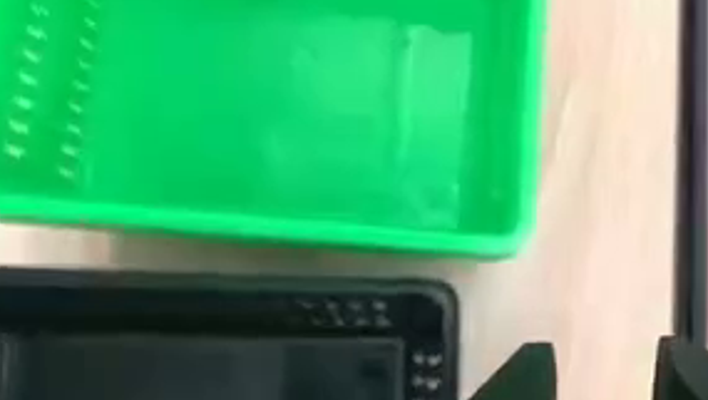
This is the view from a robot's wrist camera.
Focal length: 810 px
**Question:** Which of these two is further from the camera: the spot at pixel 532,147, the spot at pixel 480,321?
**Answer:** the spot at pixel 480,321

**Question:** I want to know how far the spot at pixel 55,142 is from the spot at pixel 43,70. (in centimetres)
**Answer:** approximately 2.1 cm

**Question:** What depth would a depth sensor at the camera report for the spot at pixel 55,142? (in centimetres)
**Answer:** approximately 26.6 cm

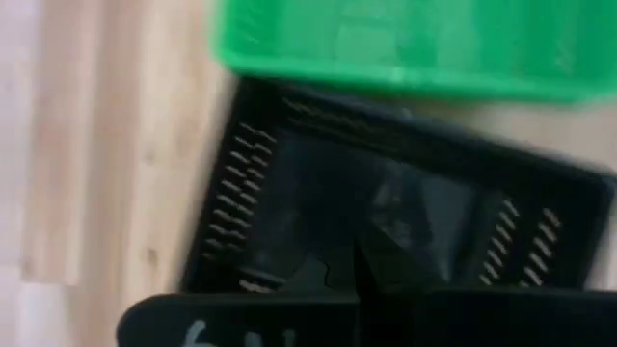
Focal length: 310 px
**Question:** Which of these two is further from the camera: the spot at pixel 78,165, the spot at pixel 502,70?
**Answer:** the spot at pixel 78,165

**Question:** I want to know how far the spot at pixel 166,279 is from the spot at pixel 63,90. (in centimetres)
**Answer:** approximately 16.4 cm

**Question:** What depth would a depth sensor at the camera report for the spot at pixel 63,90? (in centimetres)
**Answer:** approximately 23.7 cm

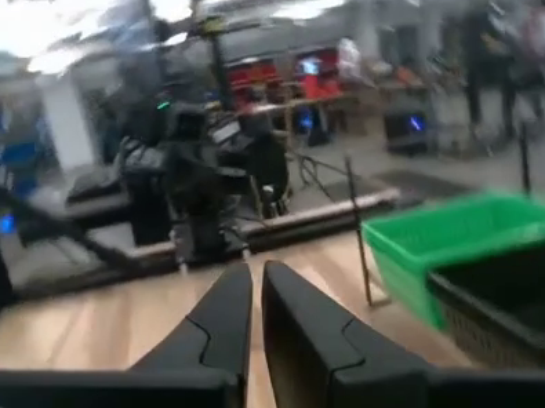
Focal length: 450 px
**Question:** Which of these two is further from the camera: the spot at pixel 334,251, the spot at pixel 341,101?
**Answer:** the spot at pixel 341,101

**Question:** I want to know how far the spot at pixel 427,77 is from the spot at pixel 491,59. (in centimetres)
**Answer:** approximately 62.2 cm

**Question:** What depth would a depth sensor at the camera report for the spot at pixel 537,247? (in centimetres)
**Answer:** approximately 36.8 cm

